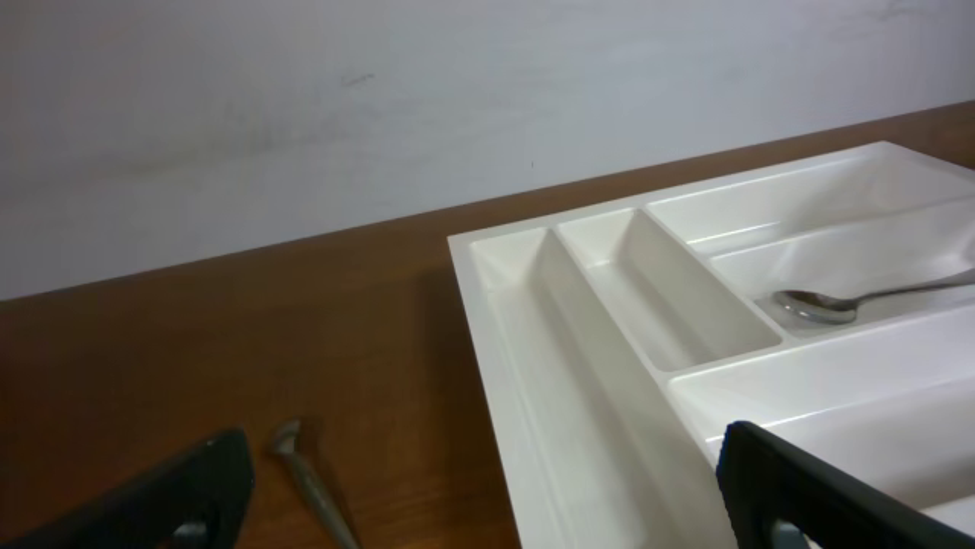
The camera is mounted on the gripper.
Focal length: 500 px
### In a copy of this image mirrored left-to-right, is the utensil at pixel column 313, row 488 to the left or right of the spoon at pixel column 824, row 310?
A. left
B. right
B

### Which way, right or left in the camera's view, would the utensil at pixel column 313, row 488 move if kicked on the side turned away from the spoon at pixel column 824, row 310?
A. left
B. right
B

